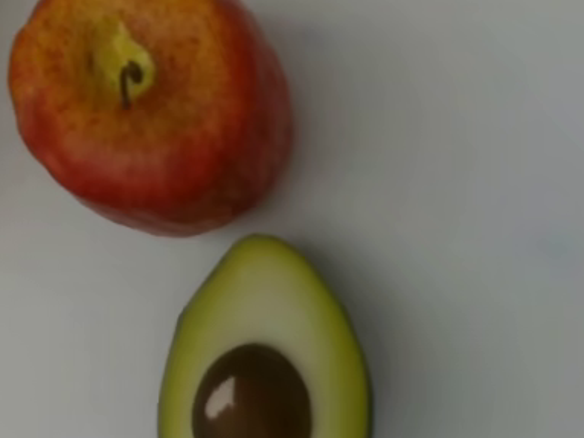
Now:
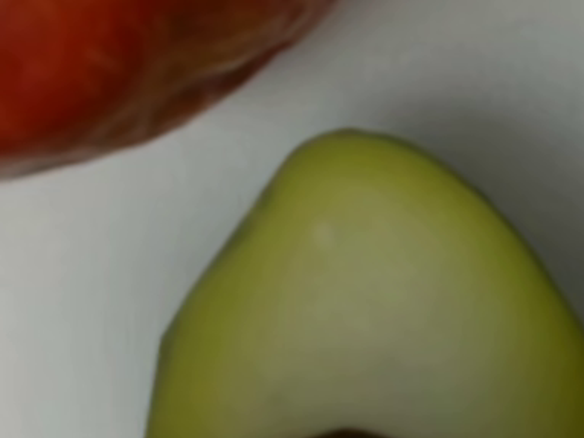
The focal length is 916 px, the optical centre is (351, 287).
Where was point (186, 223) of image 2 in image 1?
[187, 300]
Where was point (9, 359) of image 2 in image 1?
[98, 371]
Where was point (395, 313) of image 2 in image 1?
[269, 287]
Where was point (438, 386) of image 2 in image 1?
[283, 310]
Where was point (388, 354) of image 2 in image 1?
[266, 301]
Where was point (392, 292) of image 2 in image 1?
[268, 280]
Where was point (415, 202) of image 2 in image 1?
[276, 252]
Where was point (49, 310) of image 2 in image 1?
[120, 345]
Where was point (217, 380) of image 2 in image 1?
[203, 318]
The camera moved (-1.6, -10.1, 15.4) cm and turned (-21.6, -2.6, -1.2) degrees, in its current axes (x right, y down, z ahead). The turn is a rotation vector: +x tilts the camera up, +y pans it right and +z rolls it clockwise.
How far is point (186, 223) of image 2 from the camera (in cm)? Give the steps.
Match in image 1: (187, 300)
Lens distortion: small
Corrected for the turn = (187, 300) rotated by (21.6, 2.6, 1.2) degrees = (224, -63)
Shift in y = -63 - 223 = -286 px
Pixels from centre = -63 - 287 = -350 px
Depth = (focal length * move down - pixels from centre * move ahead) / shift = (916 * (-10.1) - (-350) * 15.4) / (-286) = (-9251.6 - (-5390)) / (-286) = -3861.6 / (-286) = 13.5 cm
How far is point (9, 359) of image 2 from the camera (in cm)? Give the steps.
Match in image 1: (98, 371)
Lens distortion: small
Corrected for the turn = (98, 371) rotated by (21.6, 2.6, 1.2) degrees = (136, 14)
Shift in y = 14 - 359 = -345 px
Pixels from centre = 14 - 287 = -273 px
Depth = (focal length * move down - pixels from centre * move ahead) / shift = (916 * (-10.1) - (-273) * 15.4) / (-345) = (-9251.6 - (-4204.2)) / (-345) = -5047.4 / (-345) = 14.6 cm
